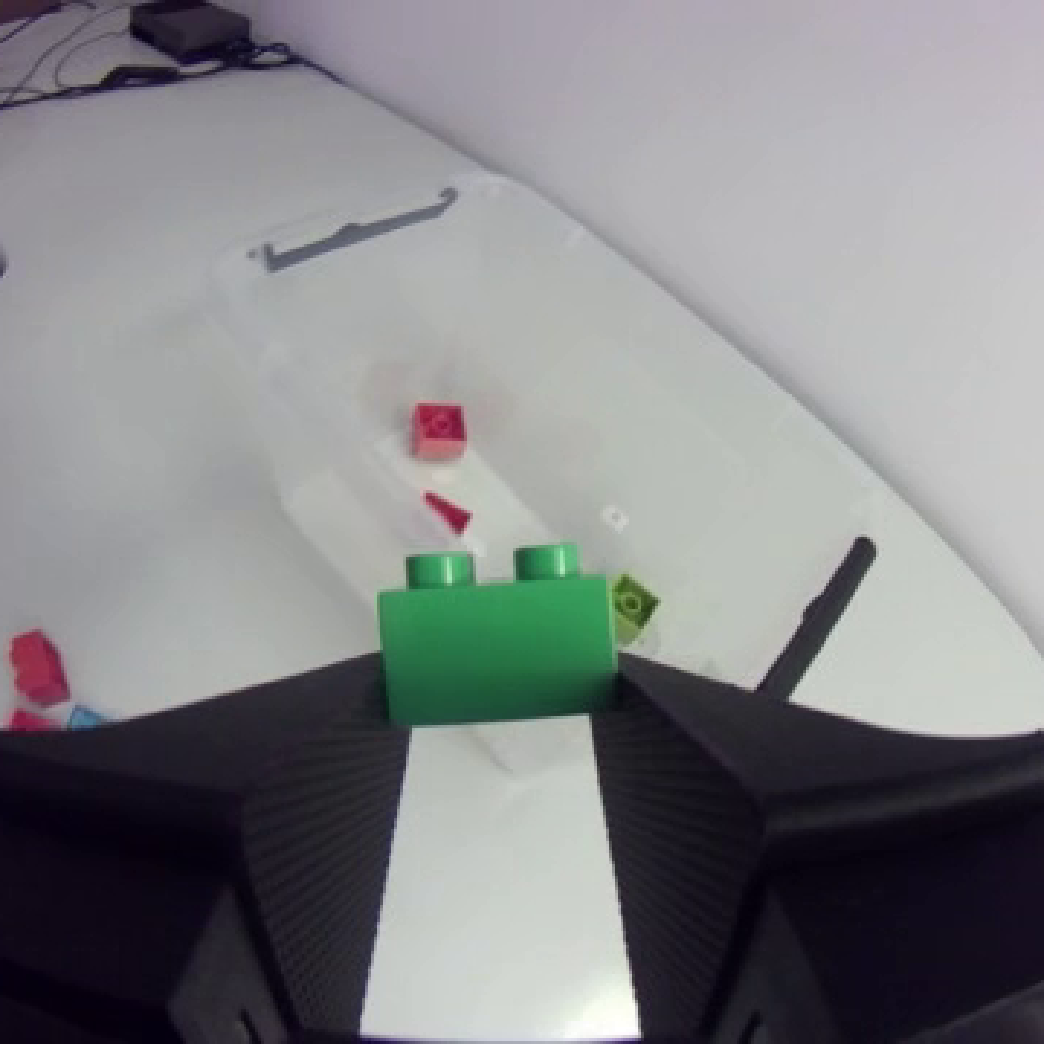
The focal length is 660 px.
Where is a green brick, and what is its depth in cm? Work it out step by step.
Pixel: (494, 648)
Endpoints: (380, 643), (609, 627)
Size in pixels = sqrt((609 - 380)^2 + (643 - 627)^2) = 230 px
True size ≈ 3.2 cm
Depth = focal length * true size / size in pixels = 660 * 3.2 / 230 = 9.2 cm
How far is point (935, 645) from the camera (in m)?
0.467
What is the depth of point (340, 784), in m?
0.064
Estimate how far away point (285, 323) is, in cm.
30.9
